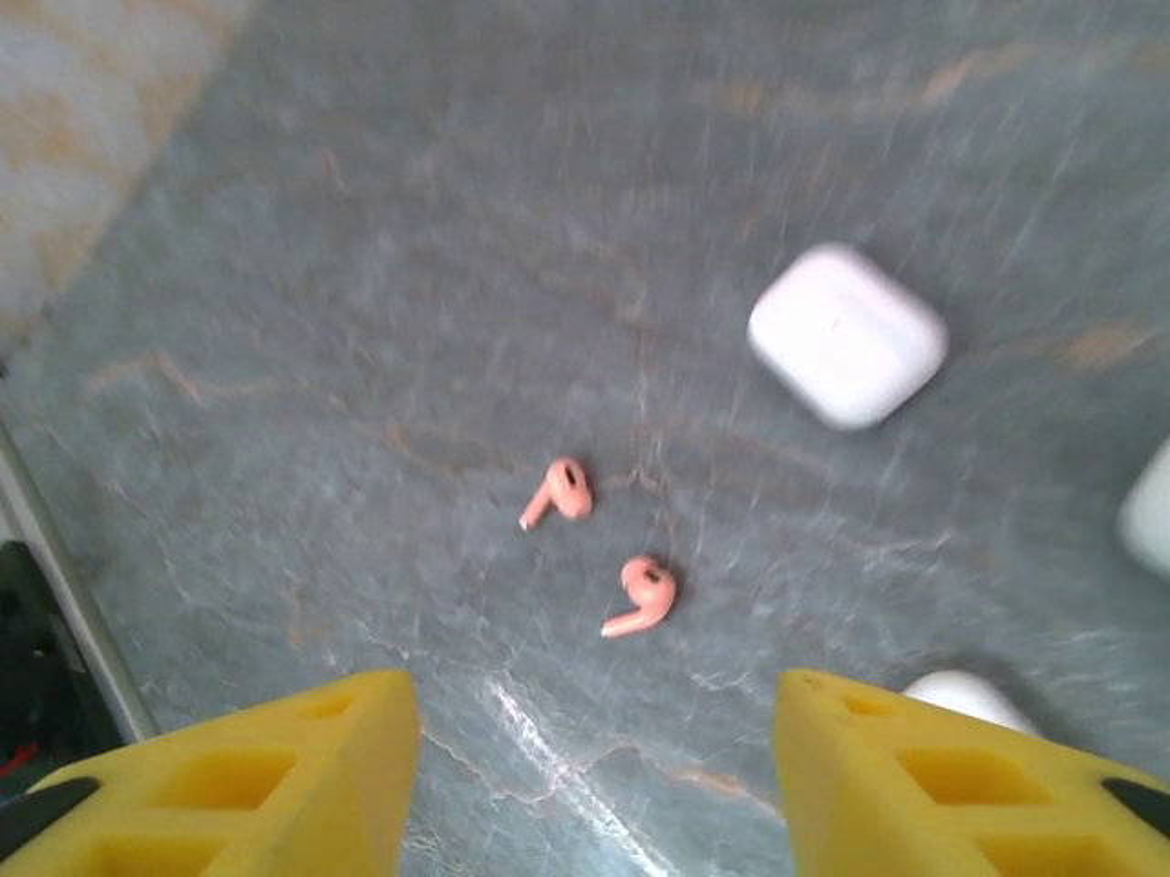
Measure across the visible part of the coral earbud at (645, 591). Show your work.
Physical size ≈ 2.6 cm
Opposite edges: (632, 630), (656, 561)
Apparent size = √((656 - 632)² + (630 - 561)²) = 73 px
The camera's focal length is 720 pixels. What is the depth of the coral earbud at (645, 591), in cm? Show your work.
Distance = focal length · physical size / apparent size = 720 · 2.6 / 73 = 25.6 cm
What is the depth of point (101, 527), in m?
0.408
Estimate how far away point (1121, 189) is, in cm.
22.1
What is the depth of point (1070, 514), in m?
0.205
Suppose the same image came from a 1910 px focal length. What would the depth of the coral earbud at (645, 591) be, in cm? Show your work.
Distance = focal length · physical size / apparent size = 1910 · 2.6 / 73 = 68.0 cm
